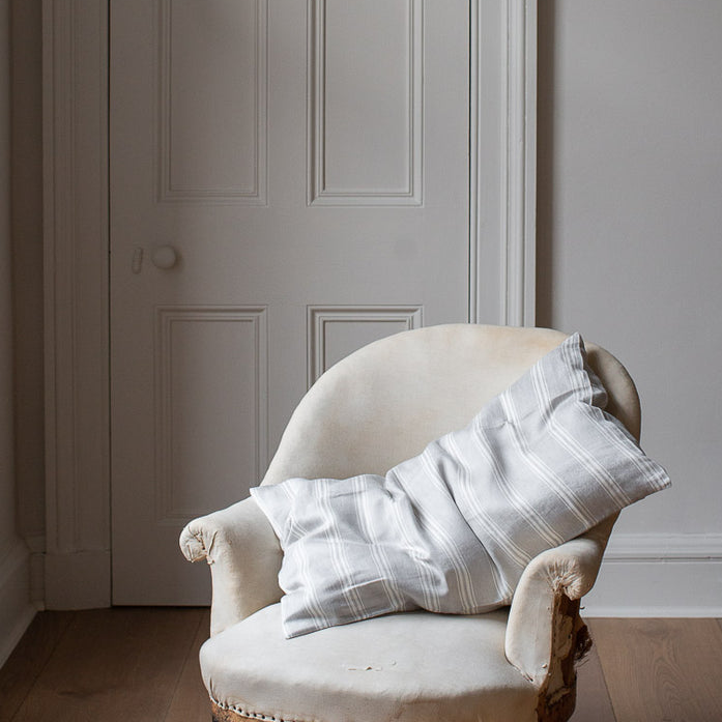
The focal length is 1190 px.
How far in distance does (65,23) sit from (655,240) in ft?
5.28

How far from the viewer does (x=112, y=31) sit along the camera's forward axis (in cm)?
307

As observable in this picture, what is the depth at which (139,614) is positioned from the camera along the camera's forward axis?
315 cm

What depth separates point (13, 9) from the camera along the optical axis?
3.06 meters

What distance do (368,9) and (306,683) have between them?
187 centimetres

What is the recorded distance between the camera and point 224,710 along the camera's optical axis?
1952 millimetres

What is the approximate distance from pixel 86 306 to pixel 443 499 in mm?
1423

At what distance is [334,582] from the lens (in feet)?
6.48

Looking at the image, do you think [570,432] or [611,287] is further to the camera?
[611,287]

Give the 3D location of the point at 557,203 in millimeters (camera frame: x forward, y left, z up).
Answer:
(3097, -509, 407)

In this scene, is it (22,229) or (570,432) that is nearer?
(570,432)

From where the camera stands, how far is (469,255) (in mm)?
3117

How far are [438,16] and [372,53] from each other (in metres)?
0.19

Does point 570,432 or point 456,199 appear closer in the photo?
point 570,432

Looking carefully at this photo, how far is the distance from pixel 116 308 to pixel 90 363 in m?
0.16

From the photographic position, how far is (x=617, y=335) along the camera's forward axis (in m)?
3.13

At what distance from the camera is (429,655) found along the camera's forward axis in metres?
1.85

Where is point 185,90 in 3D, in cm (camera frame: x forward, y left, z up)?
(310, 45, 70)

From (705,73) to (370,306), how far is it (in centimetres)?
104

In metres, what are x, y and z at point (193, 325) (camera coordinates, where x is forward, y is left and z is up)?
(3.16, 0.45, 0.09)

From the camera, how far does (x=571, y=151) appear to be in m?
3.09
